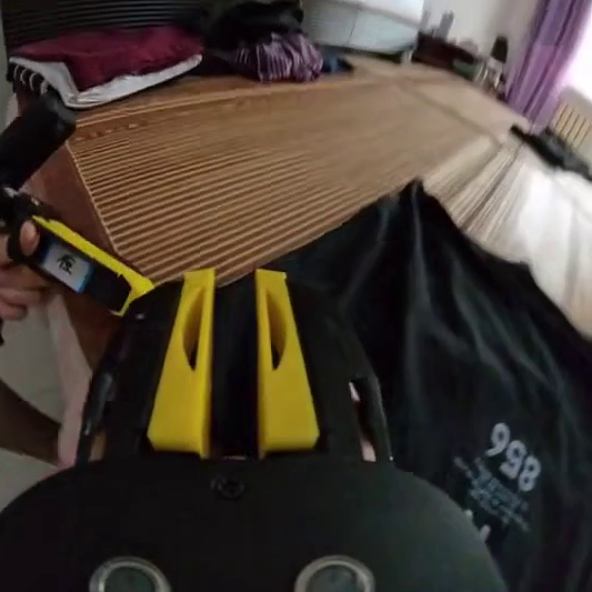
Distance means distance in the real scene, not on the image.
range the spot at pixel column 425, row 230 to the spot at pixel column 438, row 394 - 354 mm
range the spot at pixel column 317, row 129 to the spot at pixel column 307, row 43 - 626 mm
range the spot at pixel column 449, row 11 to the spot at pixel column 119, row 233 - 4456 mm
